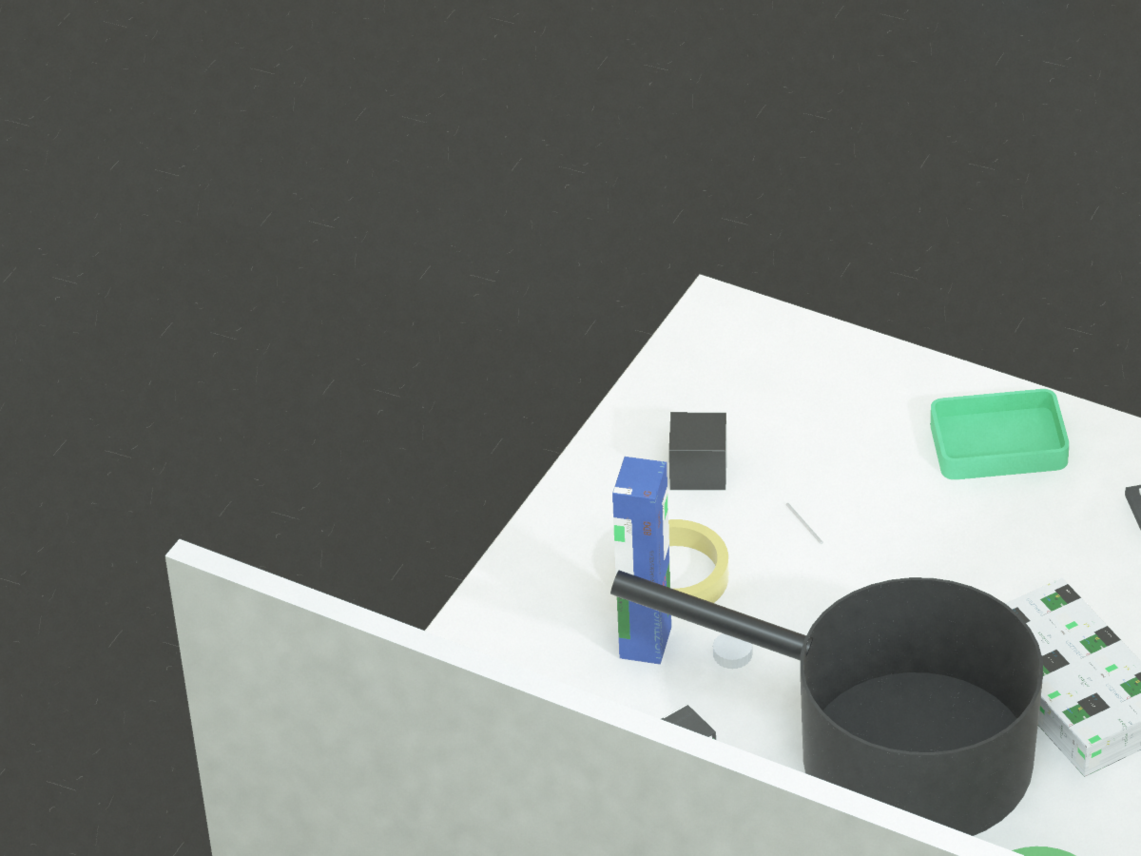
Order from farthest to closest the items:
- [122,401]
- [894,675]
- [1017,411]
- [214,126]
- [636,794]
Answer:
[214,126] → [122,401] → [1017,411] → [894,675] → [636,794]

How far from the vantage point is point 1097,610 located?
3.385 metres

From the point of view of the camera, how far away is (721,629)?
10.578 feet

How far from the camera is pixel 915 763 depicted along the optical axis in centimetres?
312.6

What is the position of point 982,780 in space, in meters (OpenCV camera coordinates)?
(0.336, 0.287, 3.157)

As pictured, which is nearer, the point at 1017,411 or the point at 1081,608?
the point at 1081,608

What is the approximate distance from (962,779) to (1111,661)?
0.218 meters

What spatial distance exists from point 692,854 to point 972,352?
6.033 feet

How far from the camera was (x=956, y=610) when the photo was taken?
3.274 meters

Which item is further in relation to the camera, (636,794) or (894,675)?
(894,675)

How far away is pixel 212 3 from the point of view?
515.4 centimetres

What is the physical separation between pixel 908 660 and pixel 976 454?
0.921ft

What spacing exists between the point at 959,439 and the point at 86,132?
1769 mm

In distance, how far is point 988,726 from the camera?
3.286 meters

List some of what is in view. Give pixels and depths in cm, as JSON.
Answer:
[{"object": "tray", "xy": [999, 434], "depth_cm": 354.6}]

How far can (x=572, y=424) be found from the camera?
453.5cm

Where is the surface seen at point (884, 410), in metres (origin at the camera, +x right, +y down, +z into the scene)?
(0.290, -0.016, 3.580)

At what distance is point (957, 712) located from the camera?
3.299 metres
